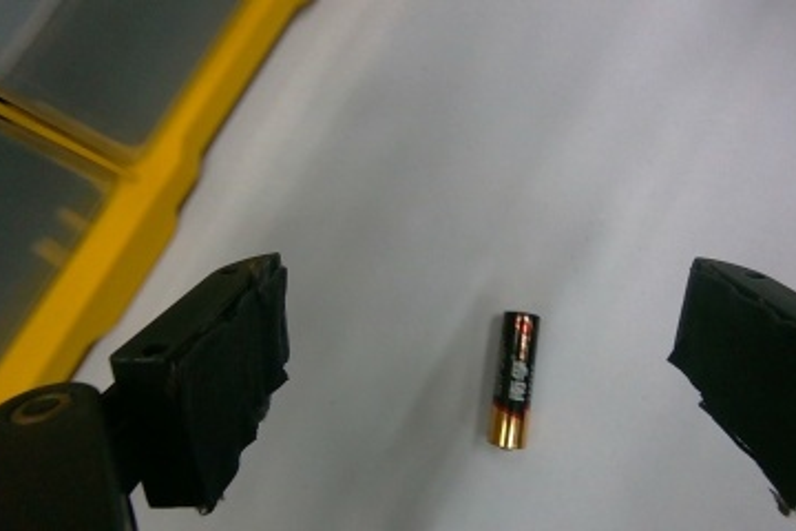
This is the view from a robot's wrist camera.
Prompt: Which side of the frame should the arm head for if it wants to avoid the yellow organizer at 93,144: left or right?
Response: Right

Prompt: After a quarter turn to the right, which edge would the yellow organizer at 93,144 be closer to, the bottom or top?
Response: Top

